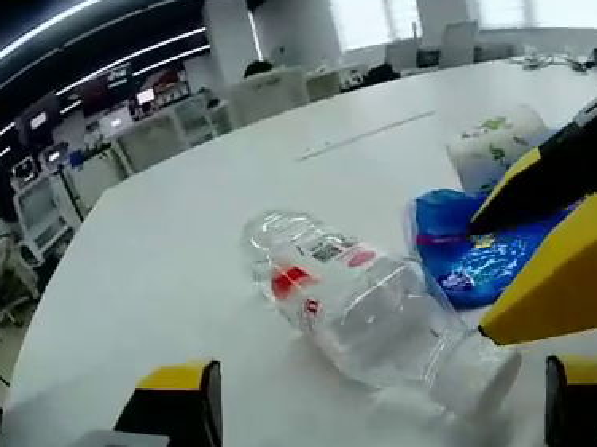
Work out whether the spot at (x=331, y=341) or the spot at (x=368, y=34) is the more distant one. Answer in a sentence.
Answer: Comparing the spot at (x=368, y=34) and the spot at (x=331, y=341), the more distant object is the spot at (x=368, y=34).
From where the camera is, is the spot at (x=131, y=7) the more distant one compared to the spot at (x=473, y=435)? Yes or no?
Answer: yes
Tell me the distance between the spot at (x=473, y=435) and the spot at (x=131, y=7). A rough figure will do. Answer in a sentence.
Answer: distance from the spot at (x=473, y=435) to the spot at (x=131, y=7) is roughly 5.6 m
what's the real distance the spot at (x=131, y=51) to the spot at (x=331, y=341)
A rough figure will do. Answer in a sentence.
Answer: In the real scene, the spot at (x=131, y=51) and the spot at (x=331, y=341) are separated by 6.8 m, point to point.
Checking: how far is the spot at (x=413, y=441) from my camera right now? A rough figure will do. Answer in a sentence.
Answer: From the lens, the spot at (x=413, y=441) is about 0.1 m away.
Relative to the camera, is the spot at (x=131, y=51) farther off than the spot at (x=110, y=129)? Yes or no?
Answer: yes
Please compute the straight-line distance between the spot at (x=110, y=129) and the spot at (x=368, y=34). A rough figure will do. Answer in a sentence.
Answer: The actual distance between the spot at (x=110, y=129) and the spot at (x=368, y=34) is close to 3.2 m.
